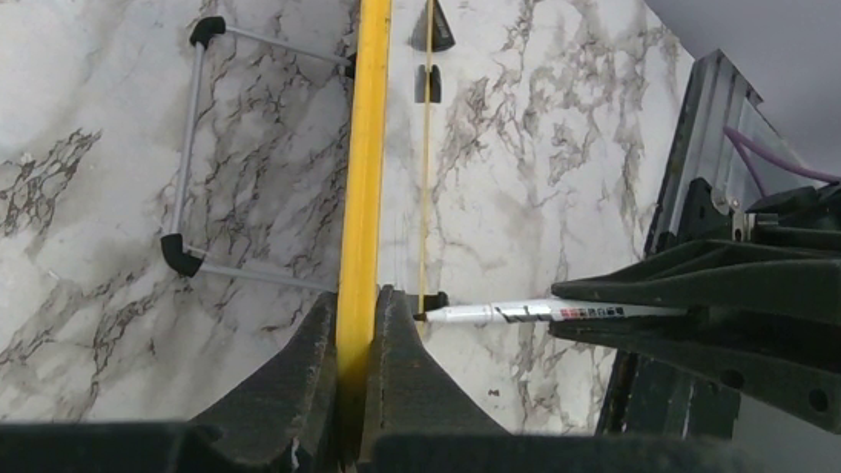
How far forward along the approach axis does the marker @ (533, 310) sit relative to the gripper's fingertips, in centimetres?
Still 7.9 cm.
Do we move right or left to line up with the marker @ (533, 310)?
Hmm, right.
